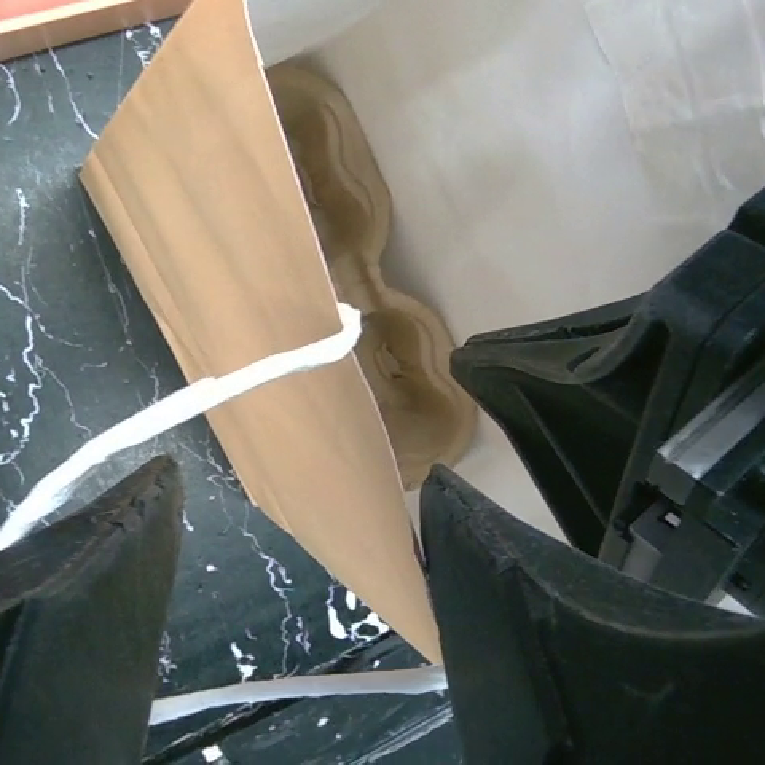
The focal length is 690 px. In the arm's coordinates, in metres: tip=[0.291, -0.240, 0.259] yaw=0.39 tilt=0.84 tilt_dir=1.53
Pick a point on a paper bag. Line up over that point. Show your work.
Paper bag: at (577, 139)
Going straight down, the gripper lands at: (114, 365)
Offset right in the picture: about 0.112 m
Offset up in the picture: about 0.087 m
Picture right, in the arm's axes = (cos(yaw), sin(yaw)) = (cos(0.39), sin(0.39)) = (0.925, 0.380)
Picture up, in the arm's axes = (-sin(yaw), cos(yaw)) = (-0.380, 0.925)
Move = offset right * picture right + offset up * picture up = 0.112 * (0.925, 0.380) + 0.087 * (-0.380, 0.925) = (0.071, 0.123) m
Target = tip + move = (0.291, -0.240) + (0.071, 0.123) = (0.362, -0.117) m
Distance to move = sqrt(0.071^2 + 0.123^2) = 0.142 m
Lined up before moving (within 0.02 m)? 0.142 >= 0.02, so no
